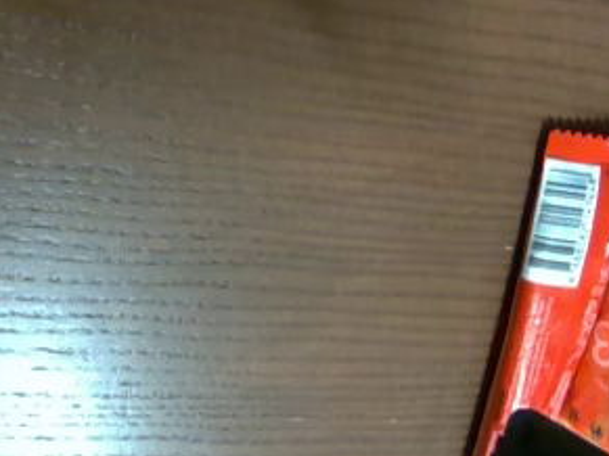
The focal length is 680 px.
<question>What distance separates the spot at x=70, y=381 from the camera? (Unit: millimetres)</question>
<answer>around 157 mm</answer>
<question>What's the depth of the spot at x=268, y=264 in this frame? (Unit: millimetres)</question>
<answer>around 168 mm</answer>
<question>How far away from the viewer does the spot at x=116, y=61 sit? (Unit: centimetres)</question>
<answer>around 13.7 cm</answer>
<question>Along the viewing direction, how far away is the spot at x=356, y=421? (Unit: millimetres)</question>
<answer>around 196 mm</answer>
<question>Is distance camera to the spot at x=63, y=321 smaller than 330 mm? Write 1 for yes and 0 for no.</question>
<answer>1</answer>
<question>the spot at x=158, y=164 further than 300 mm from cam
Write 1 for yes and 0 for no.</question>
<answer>0</answer>
